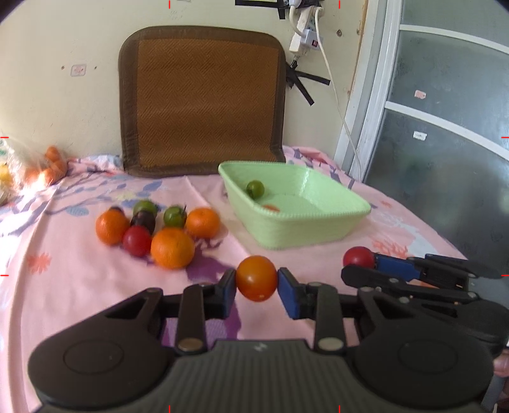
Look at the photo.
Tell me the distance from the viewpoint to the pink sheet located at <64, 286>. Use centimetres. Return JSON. {"value_cm": 14.3}
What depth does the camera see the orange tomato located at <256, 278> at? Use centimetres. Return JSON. {"value_cm": 13.7}
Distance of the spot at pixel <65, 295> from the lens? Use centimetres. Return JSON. {"value_cm": 13.7}
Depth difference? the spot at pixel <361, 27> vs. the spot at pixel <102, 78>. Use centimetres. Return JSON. {"value_cm": 19.5}
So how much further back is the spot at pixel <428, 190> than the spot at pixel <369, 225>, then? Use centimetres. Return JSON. {"value_cm": 14.7}
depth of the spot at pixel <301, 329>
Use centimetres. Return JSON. {"value_cm": 16.8}
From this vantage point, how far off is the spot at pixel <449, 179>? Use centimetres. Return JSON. {"value_cm": 44.4}
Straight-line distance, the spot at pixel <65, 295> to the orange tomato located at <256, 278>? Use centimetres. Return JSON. {"value_cm": 15.9}
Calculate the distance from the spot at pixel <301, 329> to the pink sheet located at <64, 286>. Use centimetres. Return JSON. {"value_cm": 20.2}
